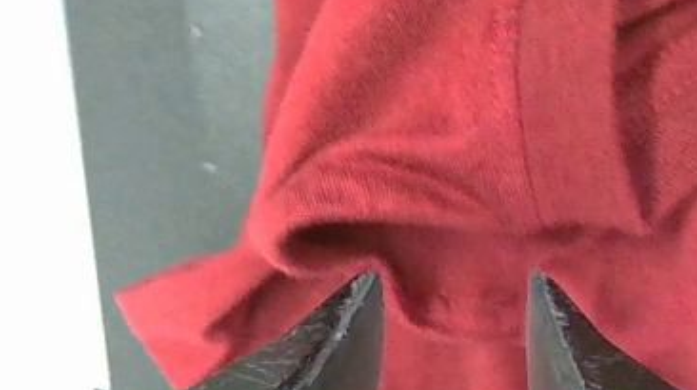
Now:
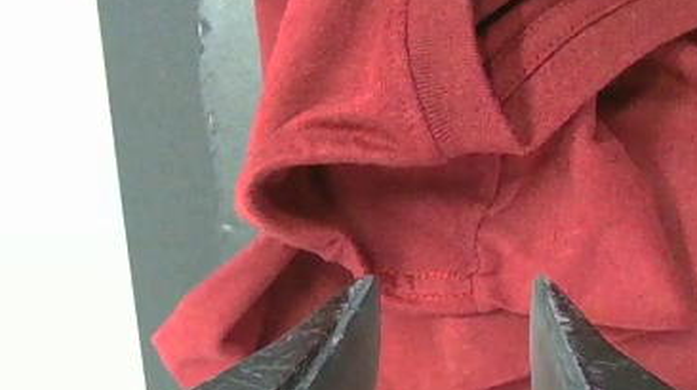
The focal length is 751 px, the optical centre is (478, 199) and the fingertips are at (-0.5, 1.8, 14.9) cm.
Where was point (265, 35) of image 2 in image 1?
out of view
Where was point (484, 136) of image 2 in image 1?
[604, 213]
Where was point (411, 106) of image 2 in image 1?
[514, 165]
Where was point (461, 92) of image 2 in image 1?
[585, 155]
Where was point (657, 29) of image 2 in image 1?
out of view
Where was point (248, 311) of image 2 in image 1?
[240, 302]
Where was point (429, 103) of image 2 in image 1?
[539, 166]
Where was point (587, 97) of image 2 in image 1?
out of view
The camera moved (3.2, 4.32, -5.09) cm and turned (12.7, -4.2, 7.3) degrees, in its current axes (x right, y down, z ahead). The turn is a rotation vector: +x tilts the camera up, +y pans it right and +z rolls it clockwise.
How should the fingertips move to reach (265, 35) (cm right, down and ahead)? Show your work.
Same point in image 1: out of view, so can't triangulate
Depth ≈ 25.5 cm
Right of the camera = (x − centre x) × depth / focal length = (265 − 478) × 25.5 / 751 = -7.2 cm
Down from the camera = (y − centre y) × depth / focal length = (35 − 199) × 25.5 / 751 = -5.6 cm
From the fingertips = (right, down, depth) − fingertips = (-7.2, -5.6, 25.5) − (-0.5, 1.8, 14.9) = (-6.7, -7.4, 10.6) cm
Between the fingers? no
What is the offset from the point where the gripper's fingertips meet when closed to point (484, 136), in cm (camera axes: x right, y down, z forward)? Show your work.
Same point in image 1: (604, 213)
Lens distortion: small
Without the rotation = (604, 213) rotated by (-12.7, 4.2, -7.3) degrees = (677, 363)
Disparity in y = 363 − 136 = 227 px
Pixels from centre = 363 − 199 = 164 px
Depth = (focal length × move down − pixels from centre × move ahead) / disparity = (751 × 4.32 − 164 × (-5.09)) / 227 = (3244.32 − (-834.76)) / 227 = 4079.08 / 227 = 18.0 cm
Right of the camera = (x − centre x) × depth / focal length = (484 − 478) × 18.0 / 751 = 0.1 cm
Down from the camera = (y − centre y) × depth / focal length = (136 − 199) × 18.0 / 751 = -1.5 cm
From the fingertips = (right, down, depth) − fingertips = (0.1, -1.5, 18.0) − (-0.5, 1.8, 14.9) = (0.6, -3.3, 3.1) cm
Between the fingers? no
